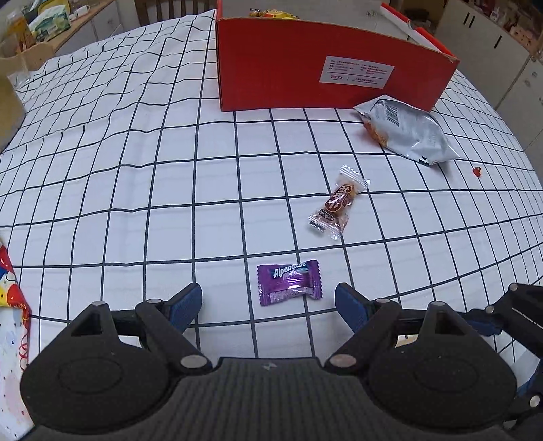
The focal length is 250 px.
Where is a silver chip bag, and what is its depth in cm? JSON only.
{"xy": [405, 130], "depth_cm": 22.7}
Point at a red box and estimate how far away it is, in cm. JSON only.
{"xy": [322, 64], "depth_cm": 20.4}
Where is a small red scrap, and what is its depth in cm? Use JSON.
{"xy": [478, 171], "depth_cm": 24.5}
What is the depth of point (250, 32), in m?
0.165
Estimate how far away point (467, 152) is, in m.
0.265
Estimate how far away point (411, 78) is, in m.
0.218
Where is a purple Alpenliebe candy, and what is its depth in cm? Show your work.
Pixel: (288, 282)
Edge pixels: (258, 286), (320, 279)
Span in pixels = sqrt((320 - 258)**2 + (286 - 279)**2) = 62 px
Physical span ~ 4.4 cm
Distance = focal length * physical span / span in pixels = 250 * 4.4 / 62 = 17.7 cm
